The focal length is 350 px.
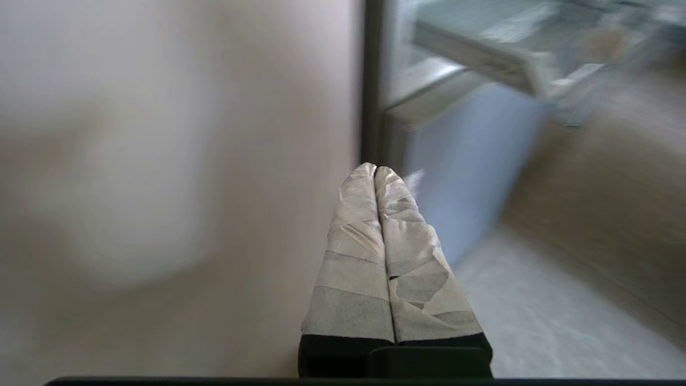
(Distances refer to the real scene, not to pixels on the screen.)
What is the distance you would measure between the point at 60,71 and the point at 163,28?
8.6cm

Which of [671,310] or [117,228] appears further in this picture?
[671,310]

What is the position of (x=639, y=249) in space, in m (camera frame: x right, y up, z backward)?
(1.119, -0.205, -1.290)

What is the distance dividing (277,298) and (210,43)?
0.522 meters

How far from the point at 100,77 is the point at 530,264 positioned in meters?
1.352

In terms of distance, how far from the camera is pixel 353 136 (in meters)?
0.579

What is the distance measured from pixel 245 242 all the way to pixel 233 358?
0.343m

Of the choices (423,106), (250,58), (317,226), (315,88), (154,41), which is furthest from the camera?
(317,226)

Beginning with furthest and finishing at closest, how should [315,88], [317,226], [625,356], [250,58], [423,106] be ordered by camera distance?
[625,356], [317,226], [423,106], [315,88], [250,58]

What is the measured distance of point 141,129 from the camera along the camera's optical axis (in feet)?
1.127

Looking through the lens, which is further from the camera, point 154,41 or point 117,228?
point 117,228

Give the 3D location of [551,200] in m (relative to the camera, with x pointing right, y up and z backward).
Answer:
(0.883, -0.025, -1.445)

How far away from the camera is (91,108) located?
1.004 feet

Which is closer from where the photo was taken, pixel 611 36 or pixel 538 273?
pixel 611 36

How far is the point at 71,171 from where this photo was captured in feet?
1.064

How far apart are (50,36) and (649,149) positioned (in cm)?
216.6

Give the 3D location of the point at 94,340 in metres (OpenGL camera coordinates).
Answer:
(-0.319, -0.192, -0.460)

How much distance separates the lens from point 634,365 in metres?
1.034

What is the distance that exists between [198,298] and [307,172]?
26.1 centimetres

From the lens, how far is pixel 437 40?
1.657ft

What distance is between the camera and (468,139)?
2.211ft

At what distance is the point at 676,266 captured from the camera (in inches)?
48.94

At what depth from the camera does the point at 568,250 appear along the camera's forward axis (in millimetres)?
1292
